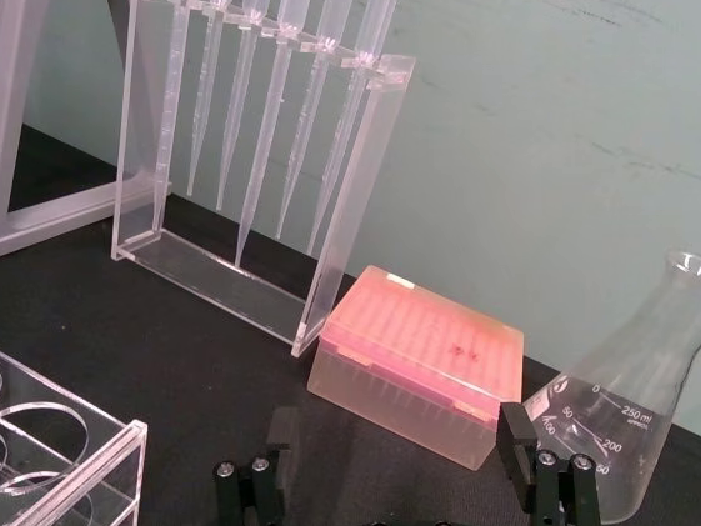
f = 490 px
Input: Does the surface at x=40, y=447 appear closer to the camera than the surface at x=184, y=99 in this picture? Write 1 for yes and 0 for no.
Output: 1
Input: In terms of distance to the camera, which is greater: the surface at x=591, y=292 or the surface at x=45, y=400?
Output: The surface at x=591, y=292 is farther.
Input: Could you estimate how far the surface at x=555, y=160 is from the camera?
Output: 24.5 inches.
